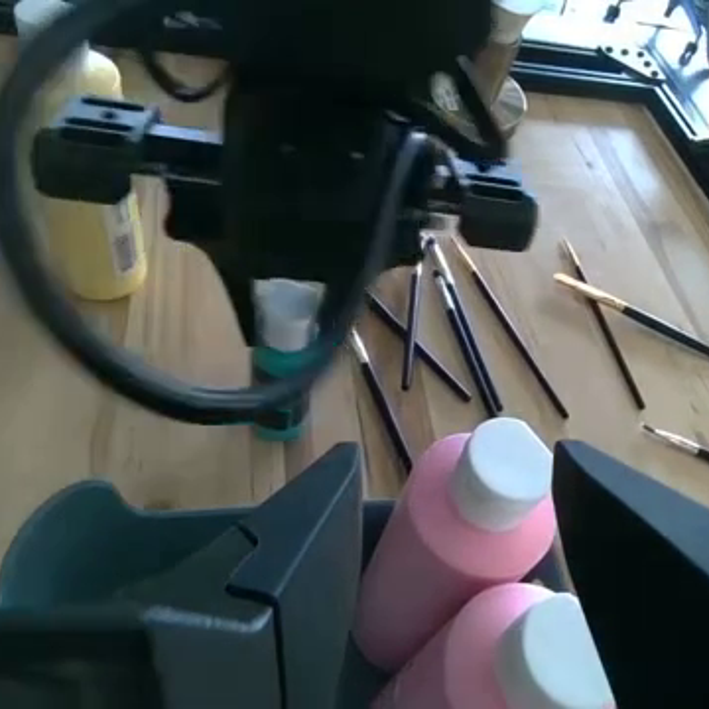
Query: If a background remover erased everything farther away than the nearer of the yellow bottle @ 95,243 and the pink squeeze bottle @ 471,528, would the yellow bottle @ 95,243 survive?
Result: no
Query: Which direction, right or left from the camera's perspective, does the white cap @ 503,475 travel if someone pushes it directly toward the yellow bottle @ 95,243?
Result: left
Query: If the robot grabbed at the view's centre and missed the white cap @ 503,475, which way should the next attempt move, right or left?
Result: right
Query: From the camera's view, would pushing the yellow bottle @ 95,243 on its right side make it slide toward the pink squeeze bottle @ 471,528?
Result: no
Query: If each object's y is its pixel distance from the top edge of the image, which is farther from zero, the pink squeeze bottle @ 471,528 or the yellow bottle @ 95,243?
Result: the pink squeeze bottle
